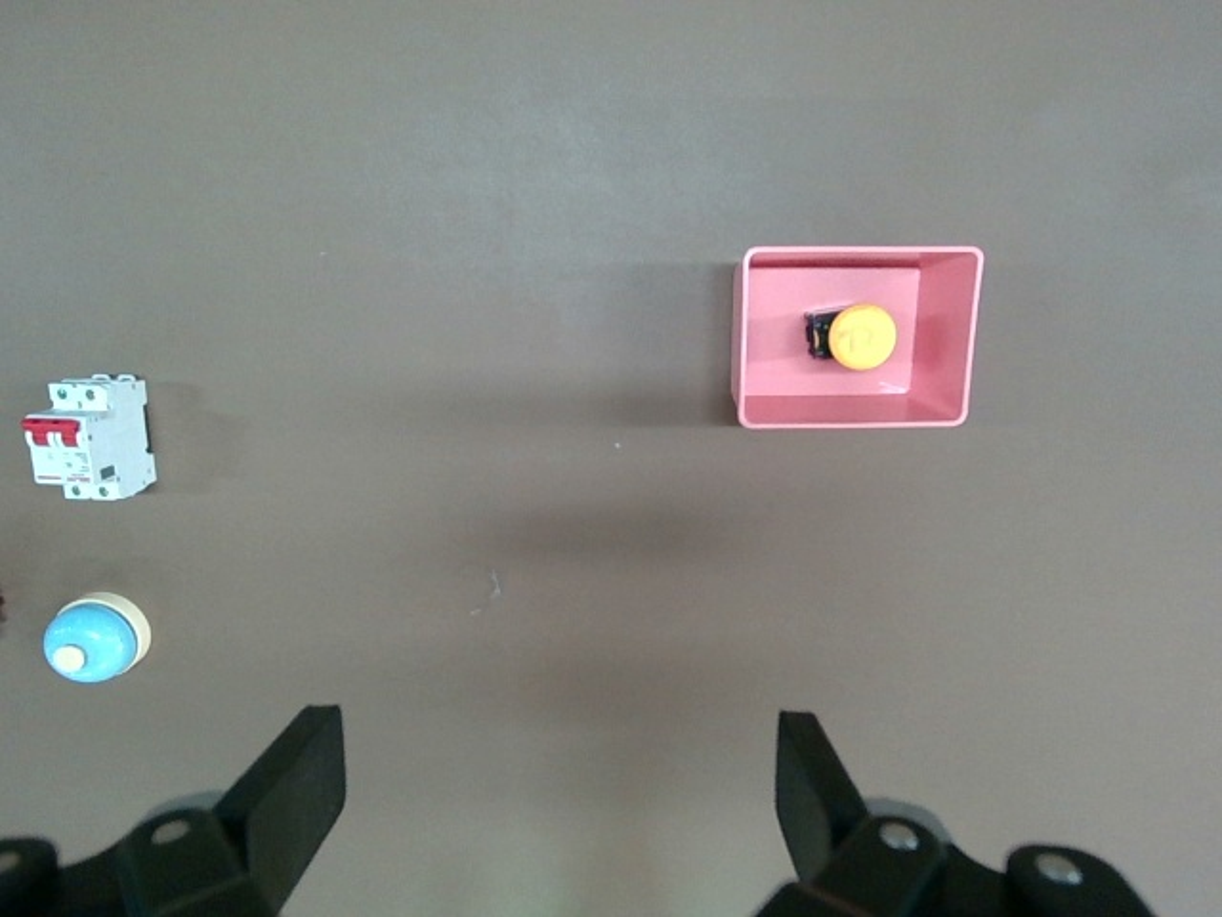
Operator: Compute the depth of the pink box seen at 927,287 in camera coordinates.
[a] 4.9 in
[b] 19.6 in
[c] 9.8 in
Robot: b
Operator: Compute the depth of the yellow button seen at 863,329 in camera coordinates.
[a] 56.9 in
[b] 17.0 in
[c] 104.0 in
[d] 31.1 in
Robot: b
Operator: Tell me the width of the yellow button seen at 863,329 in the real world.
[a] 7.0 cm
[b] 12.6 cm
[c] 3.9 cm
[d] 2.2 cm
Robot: c
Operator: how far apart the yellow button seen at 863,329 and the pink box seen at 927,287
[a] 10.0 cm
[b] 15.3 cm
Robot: a
